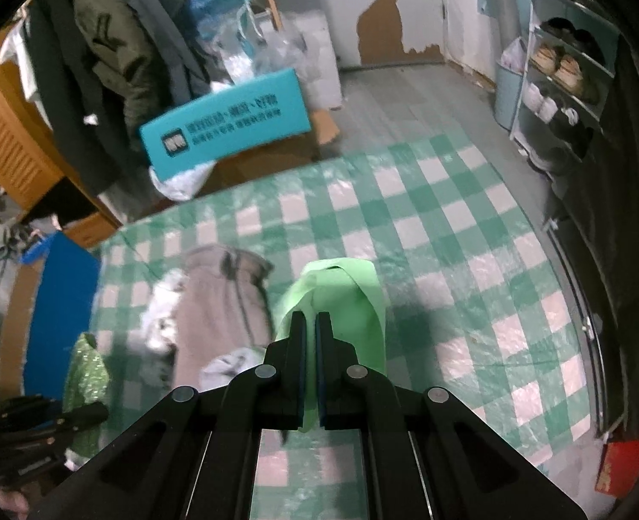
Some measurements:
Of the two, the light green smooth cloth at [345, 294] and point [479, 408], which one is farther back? point [479, 408]
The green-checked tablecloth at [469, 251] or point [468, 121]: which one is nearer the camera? the green-checked tablecloth at [469, 251]
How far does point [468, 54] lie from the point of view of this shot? ~39.1 inches
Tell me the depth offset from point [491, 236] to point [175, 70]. ~5.4 inches
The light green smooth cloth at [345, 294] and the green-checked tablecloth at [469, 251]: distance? ~7.0 inches
